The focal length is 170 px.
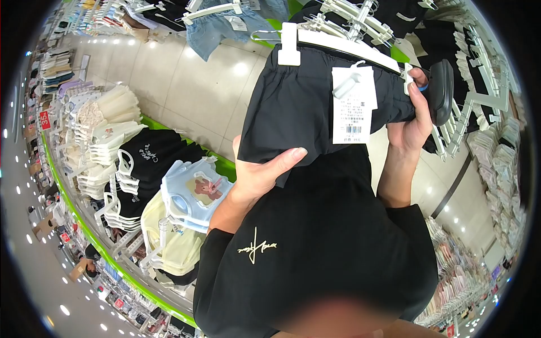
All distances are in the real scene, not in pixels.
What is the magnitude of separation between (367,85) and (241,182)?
0.226 metres

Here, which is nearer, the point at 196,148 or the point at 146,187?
the point at 146,187

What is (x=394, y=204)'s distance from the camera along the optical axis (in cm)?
32.0

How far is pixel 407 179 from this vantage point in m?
0.275

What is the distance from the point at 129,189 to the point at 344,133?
3.598ft

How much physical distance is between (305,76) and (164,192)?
0.828 meters

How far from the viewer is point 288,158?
0.712ft

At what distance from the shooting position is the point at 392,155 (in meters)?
0.266

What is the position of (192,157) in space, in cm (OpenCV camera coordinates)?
(-49.3, -7.4, 106.2)

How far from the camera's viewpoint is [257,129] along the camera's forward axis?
204 millimetres

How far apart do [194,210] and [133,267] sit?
0.562 metres

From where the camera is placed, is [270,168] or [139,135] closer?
[270,168]

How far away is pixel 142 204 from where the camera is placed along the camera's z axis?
825 mm

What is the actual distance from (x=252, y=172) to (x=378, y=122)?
0.625 ft

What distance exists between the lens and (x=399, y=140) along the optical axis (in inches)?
8.94

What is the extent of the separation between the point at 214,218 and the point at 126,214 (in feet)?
2.781

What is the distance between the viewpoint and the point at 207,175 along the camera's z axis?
1.045 metres

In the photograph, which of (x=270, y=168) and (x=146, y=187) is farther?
(x=146, y=187)

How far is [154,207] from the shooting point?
750mm

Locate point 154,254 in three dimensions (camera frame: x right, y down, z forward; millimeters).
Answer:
(-562, 427, 647)

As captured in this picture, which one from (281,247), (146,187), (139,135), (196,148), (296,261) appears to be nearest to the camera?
(296,261)

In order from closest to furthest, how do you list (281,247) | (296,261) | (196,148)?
(296,261), (281,247), (196,148)

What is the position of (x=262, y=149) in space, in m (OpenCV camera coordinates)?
(-0.006, -0.024, 0.213)
